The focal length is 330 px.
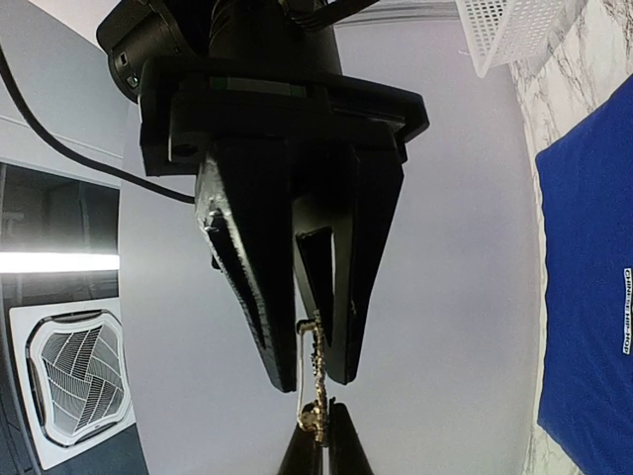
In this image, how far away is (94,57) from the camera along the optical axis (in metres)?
1.506

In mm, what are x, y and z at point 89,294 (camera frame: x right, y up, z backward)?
(-1540, -331, -1818)

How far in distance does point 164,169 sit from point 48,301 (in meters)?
2.061

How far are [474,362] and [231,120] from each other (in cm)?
61.7

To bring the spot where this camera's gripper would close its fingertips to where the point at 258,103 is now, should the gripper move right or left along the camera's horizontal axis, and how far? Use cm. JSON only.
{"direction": "left", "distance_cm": 1.7}

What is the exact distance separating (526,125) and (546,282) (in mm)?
288

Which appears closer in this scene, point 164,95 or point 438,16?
point 164,95

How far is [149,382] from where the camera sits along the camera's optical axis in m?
0.707

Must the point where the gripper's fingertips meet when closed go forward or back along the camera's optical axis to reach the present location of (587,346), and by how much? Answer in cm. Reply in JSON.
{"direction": "forward", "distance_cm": 23.7}

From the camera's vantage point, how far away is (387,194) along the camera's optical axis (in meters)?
0.100

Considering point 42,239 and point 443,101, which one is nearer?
point 443,101

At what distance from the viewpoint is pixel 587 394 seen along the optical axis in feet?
1.021

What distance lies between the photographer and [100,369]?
1.658m

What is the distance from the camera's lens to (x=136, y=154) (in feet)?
2.428

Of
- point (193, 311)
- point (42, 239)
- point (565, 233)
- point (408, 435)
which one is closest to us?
point (565, 233)

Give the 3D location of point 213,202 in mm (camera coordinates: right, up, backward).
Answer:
(-32, 12, -93)

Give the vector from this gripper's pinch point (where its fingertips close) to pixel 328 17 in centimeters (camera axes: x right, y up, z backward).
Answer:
(0.1, 13.2, -0.5)

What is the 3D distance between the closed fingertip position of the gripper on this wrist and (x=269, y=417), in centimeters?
63.4

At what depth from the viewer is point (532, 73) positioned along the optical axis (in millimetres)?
441

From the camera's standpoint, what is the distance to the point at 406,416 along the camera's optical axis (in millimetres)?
576

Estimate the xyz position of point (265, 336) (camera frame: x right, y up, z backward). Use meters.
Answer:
(-0.017, -0.027, -0.095)

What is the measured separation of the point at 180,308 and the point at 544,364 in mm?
740

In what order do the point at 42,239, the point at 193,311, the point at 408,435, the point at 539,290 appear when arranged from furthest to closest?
the point at 42,239
the point at 193,311
the point at 408,435
the point at 539,290

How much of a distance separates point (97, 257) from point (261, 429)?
1.827 m

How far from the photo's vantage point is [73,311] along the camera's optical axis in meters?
1.544

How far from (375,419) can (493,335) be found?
0.277 metres

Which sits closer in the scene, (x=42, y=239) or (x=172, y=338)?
(x=172, y=338)
